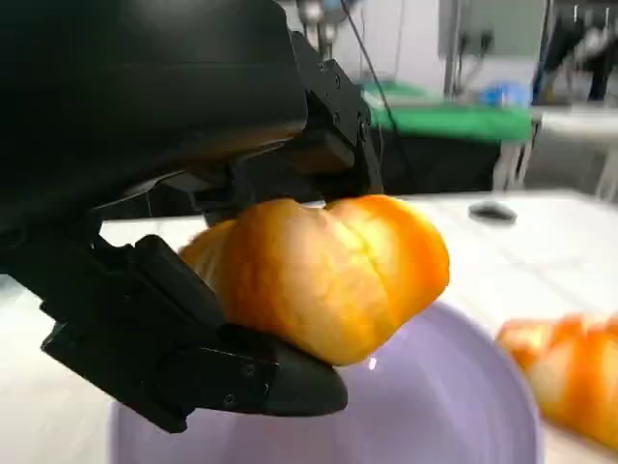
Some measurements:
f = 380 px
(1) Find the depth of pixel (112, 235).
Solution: around 44.9 centimetres
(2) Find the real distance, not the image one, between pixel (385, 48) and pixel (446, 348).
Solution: around 149.0 centimetres
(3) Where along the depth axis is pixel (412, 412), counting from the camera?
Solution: around 19.9 centimetres
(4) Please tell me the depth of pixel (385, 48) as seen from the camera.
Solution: around 147.2 centimetres
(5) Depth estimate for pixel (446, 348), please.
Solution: around 22.4 centimetres
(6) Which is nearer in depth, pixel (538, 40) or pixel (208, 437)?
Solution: pixel (208, 437)
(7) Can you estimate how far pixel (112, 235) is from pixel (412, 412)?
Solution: around 39.4 centimetres
